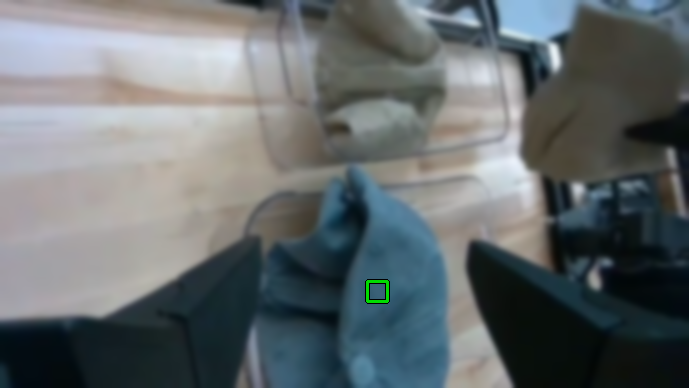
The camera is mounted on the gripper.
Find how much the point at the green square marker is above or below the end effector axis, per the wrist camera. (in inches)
You need 2.8 inches down.
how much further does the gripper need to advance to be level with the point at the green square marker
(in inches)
Around 3.3 inches to go.
